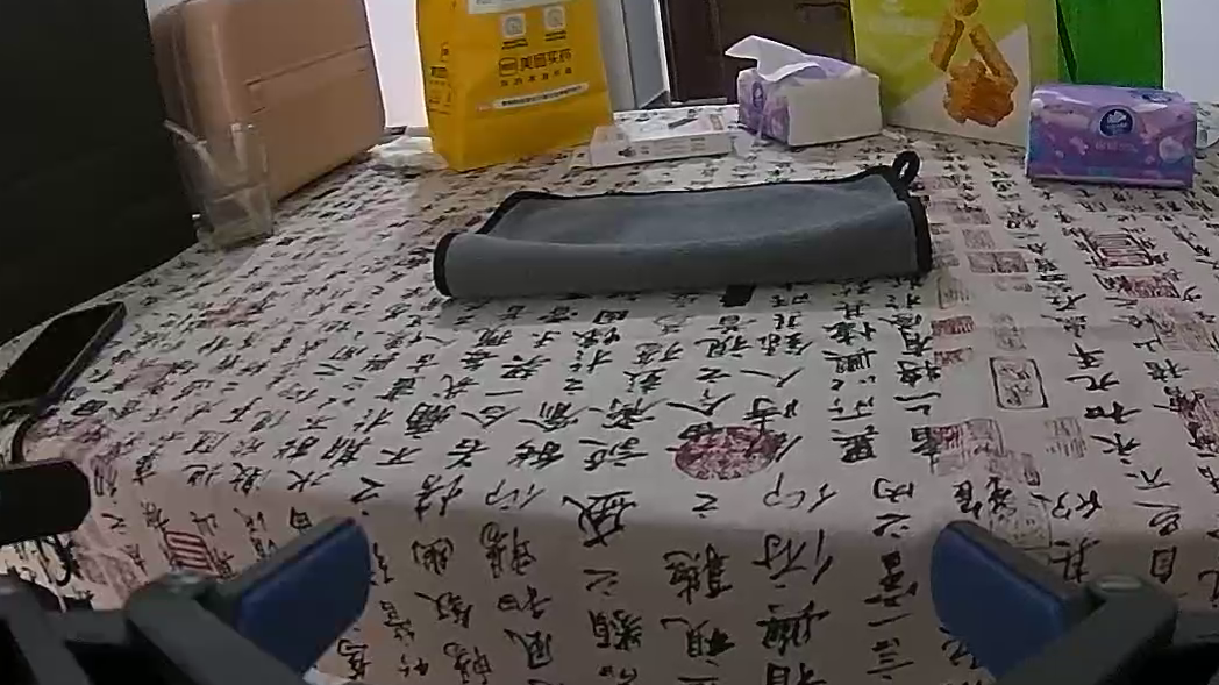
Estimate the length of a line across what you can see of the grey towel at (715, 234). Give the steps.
Real size ≈ 28.8 cm
Edges: (434, 264), (924, 212)
Apparent size = √((924 - 434)² + (264 - 212)²) = 493 px
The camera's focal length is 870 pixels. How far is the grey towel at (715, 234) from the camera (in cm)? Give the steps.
Depth = focal length × real size / apparent size = 870 × 28.8 / 493 = 50.8 cm
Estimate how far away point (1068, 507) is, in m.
0.27
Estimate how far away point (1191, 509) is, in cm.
25.7
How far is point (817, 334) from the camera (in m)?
0.42
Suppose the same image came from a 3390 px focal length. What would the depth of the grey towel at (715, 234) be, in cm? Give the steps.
Depth = focal length × real size / apparent size = 3390 × 28.8 / 493 = 198.0 cm
